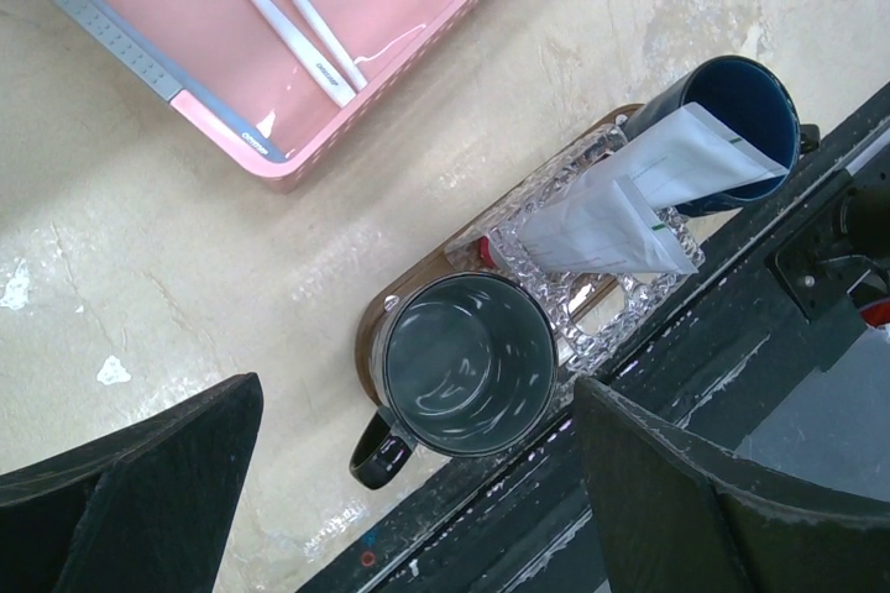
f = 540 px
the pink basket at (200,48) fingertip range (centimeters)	30
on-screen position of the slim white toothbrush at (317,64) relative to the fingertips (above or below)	above
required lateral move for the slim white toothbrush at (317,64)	left
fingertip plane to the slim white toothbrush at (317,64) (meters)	0.27
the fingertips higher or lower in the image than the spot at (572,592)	higher
